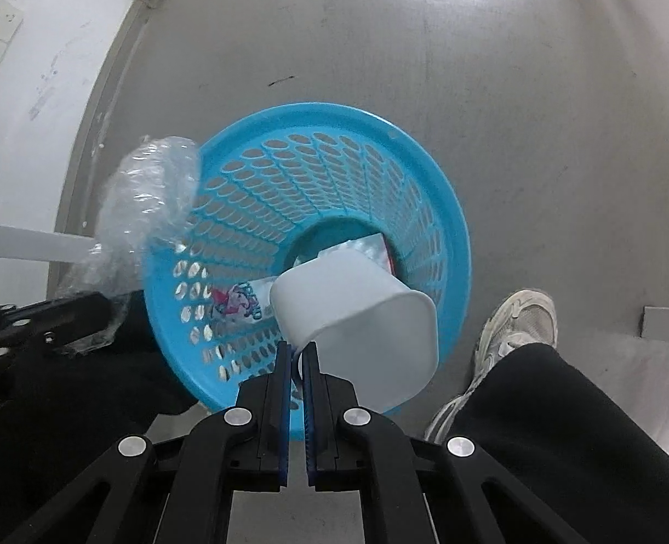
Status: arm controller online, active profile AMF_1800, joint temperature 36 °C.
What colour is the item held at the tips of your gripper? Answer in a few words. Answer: White or pale grey
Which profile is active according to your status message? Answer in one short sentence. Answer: The active profile is AMF_1800.
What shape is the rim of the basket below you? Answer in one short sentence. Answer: The basket's rim is round.
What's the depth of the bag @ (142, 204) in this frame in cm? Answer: 14.1 centimeters
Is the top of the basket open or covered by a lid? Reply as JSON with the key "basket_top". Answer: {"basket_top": "open"}
